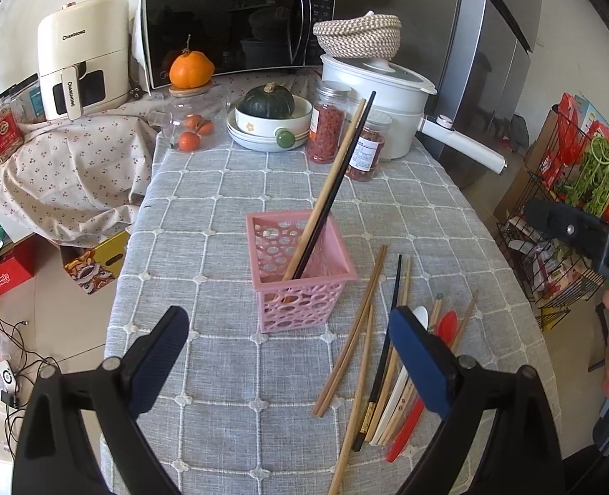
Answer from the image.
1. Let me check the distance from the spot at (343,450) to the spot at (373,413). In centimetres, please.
4.6
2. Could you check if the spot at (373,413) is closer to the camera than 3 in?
No
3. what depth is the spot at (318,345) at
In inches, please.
9.7
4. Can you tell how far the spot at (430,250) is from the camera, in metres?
0.350
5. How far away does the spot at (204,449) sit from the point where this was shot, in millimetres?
162
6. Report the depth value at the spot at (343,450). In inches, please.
6.9
